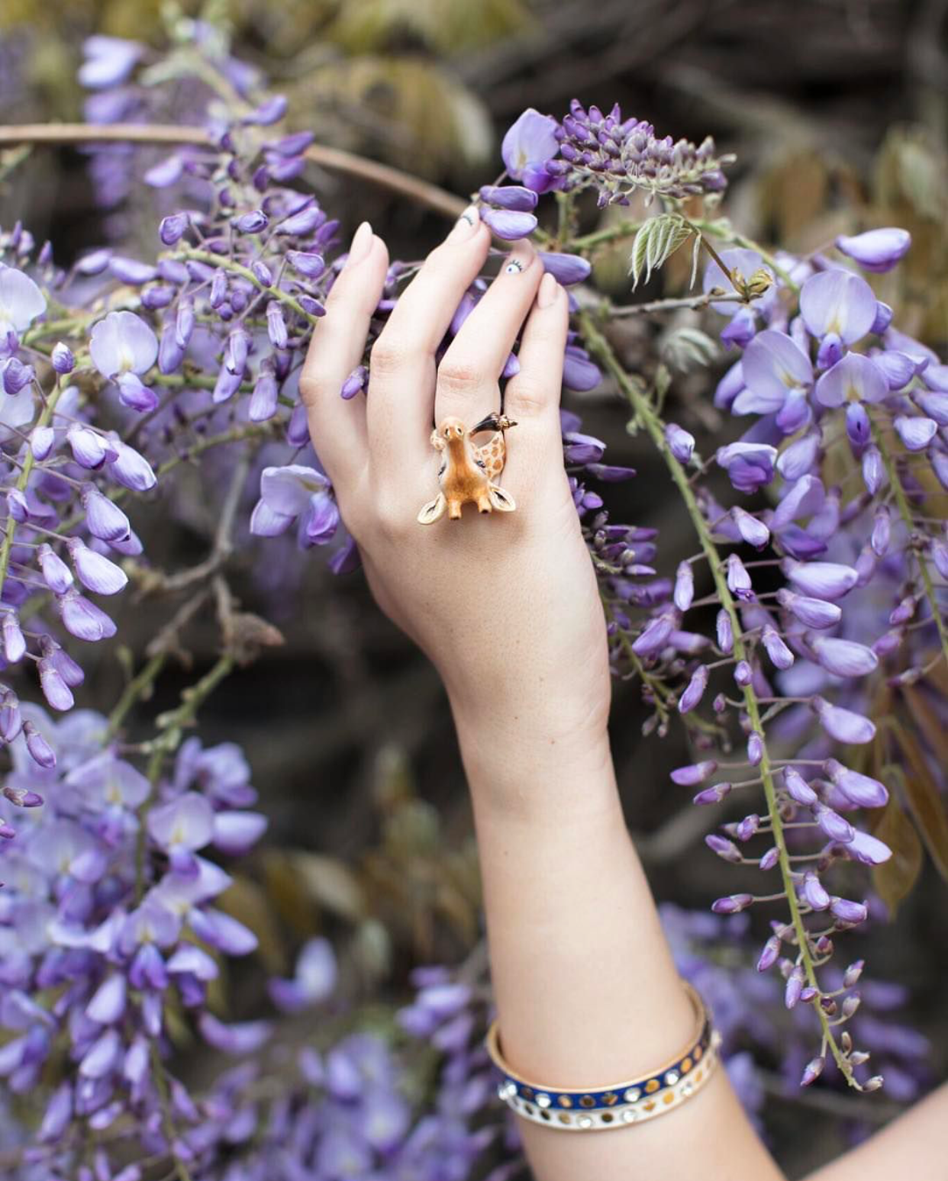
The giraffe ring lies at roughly 503 mm from the camera.
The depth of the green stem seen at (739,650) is 523 mm.
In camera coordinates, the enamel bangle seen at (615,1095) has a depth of 554 mm.
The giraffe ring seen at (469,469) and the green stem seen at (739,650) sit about 97 mm from each other.
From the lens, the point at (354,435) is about 540 mm away.
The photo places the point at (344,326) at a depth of 533 mm.
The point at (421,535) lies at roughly 526 mm from the camera.
